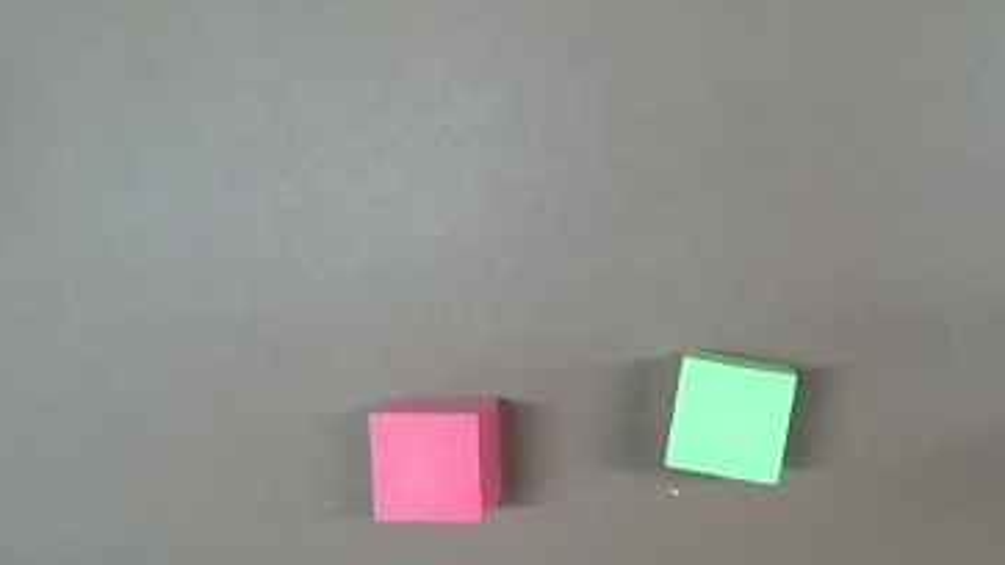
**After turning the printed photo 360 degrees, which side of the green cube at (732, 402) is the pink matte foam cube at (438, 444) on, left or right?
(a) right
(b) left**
b

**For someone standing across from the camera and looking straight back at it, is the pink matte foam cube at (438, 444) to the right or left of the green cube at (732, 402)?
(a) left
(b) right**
b

